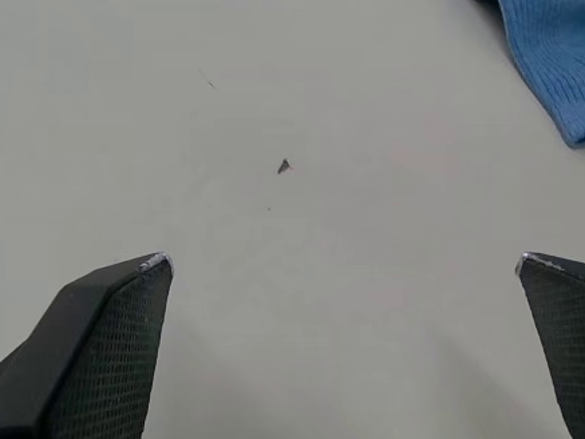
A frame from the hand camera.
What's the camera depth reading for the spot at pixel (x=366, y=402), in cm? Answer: 13.0 cm, roughly.
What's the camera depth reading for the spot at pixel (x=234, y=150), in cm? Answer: 17.3 cm or so.
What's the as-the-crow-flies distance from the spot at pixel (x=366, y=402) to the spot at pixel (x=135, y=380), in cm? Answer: About 6.7 cm.
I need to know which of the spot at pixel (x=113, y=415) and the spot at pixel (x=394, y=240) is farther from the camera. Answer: The spot at pixel (x=394, y=240) is the more distant one.
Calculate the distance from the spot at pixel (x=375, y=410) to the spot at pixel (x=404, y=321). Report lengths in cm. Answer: Around 2.7 cm.
